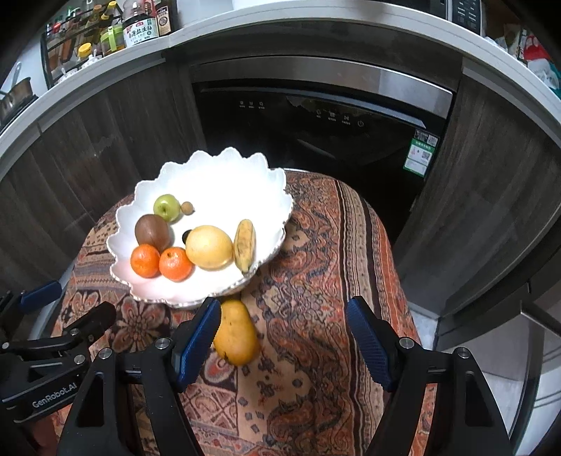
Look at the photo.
Prompt: Please tell me the depth of the spot at pixel [223, 341] as seen from the camera.
(A) 19.7 cm
(B) 45.3 cm
(C) 68.7 cm
(D) 29.9 cm
Response: A

Prompt: In this picture, how far from the camera is the spot at pixel [222, 382]?
(A) 19.6 cm
(B) 47.9 cm
(C) 74.9 cm
(D) 30.7 cm
Response: A

Prompt: Am I right that the spot at pixel [163, 333] is closer to the camera than the spot at pixel [137, 245], or not?
(A) No
(B) Yes
Response: B

Prompt: Estimate the camera's range to the spot at pixel [370, 272].
(A) 12.7 cm
(B) 58.3 cm
(C) 27.2 cm
(D) 125.0 cm
Response: C

Prompt: depth from camera for the spot at pixel [268, 310]
(A) 69.4 cm
(B) 24.9 cm
(C) 41.6 cm
(D) 14.9 cm
Response: B

Prompt: How far away from the viewer does the spot at pixel [357, 102] sit?
(A) 18.9 cm
(B) 30.3 cm
Response: B

Prompt: What's the distance between the spot at pixel [223, 341] and the spot at pixel [222, 382]?
(A) 9.1 cm
(B) 14.9 cm
(C) 5.6 cm
Response: C

